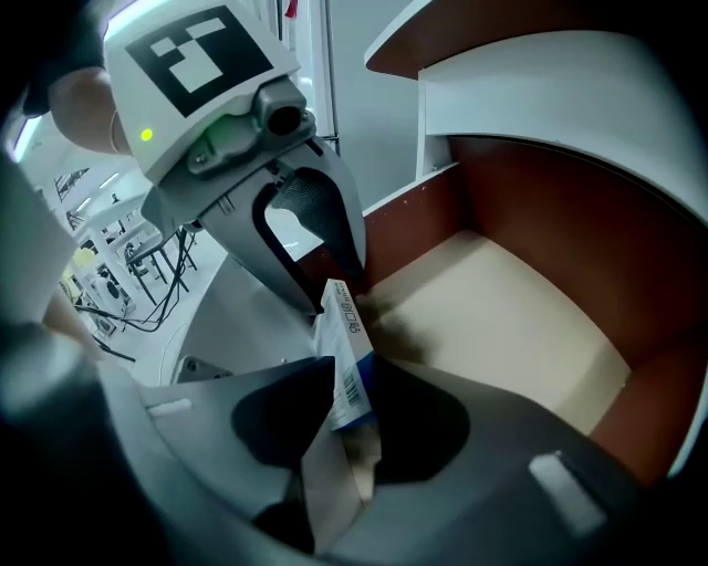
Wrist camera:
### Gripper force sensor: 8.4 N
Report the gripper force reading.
The gripper force sensor reads 8.4 N.

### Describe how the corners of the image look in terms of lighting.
Very dark, almost black

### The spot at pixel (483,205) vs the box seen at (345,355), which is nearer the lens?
The box seen at (345,355) sits closer.

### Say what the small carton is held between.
The dark pads of the gripper jaws

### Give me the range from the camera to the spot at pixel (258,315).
Looks like 0.152 m.

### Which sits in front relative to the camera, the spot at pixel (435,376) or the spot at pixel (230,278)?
Looks like the spot at pixel (435,376).

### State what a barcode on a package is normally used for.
It is scanned to identify the product, for example at a checkout.

